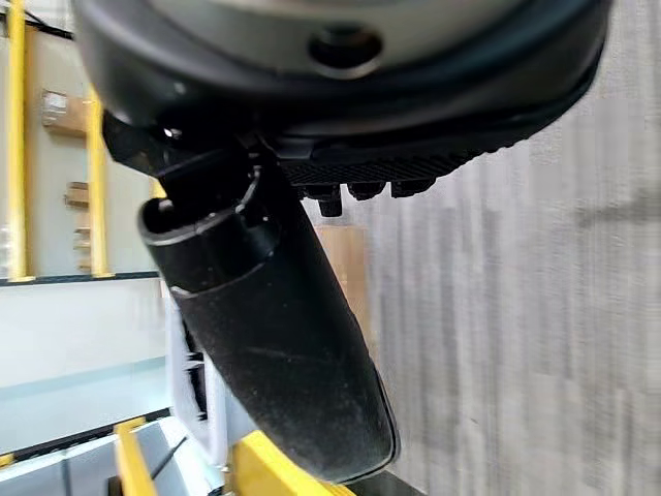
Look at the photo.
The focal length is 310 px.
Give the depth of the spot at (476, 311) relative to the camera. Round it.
70 cm
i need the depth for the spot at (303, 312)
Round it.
7 cm
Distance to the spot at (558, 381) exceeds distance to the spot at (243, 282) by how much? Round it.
51 cm
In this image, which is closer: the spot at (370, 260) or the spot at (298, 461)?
The spot at (298, 461)
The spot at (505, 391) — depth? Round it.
65 cm
